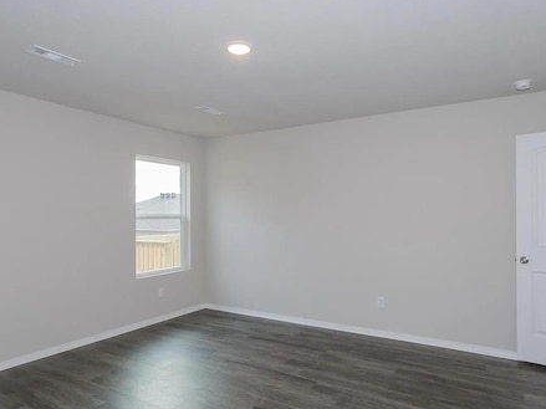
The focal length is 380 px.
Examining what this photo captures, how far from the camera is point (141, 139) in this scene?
4794 mm

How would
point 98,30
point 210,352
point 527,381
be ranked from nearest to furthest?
1. point 98,30
2. point 527,381
3. point 210,352

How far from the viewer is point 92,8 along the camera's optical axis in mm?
2088

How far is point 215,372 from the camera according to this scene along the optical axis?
3.32 m

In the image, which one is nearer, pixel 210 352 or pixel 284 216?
pixel 210 352

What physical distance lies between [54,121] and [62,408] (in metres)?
2.67

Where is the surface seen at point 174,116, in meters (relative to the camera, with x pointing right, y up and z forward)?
(-1.11, 1.00, 4.35)

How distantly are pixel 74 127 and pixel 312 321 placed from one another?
3.52 meters

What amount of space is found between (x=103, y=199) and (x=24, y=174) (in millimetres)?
860

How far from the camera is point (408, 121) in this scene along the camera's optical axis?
4.18 metres

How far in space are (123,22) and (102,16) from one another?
11cm

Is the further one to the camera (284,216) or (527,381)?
(284,216)

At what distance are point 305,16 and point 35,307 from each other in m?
3.58

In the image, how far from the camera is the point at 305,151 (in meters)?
4.88

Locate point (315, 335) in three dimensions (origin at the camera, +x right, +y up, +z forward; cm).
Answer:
(49, -151, 438)

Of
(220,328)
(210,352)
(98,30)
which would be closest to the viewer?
(98,30)

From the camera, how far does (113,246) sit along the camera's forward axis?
175 inches

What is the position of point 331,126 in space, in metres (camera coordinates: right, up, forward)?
(0.72, 0.96, 4.68)

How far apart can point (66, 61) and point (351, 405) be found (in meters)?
3.22

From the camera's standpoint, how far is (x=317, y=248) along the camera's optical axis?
476 centimetres

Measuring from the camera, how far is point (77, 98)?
3.72 m

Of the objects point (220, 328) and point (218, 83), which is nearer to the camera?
point (218, 83)

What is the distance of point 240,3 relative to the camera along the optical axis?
2.03m
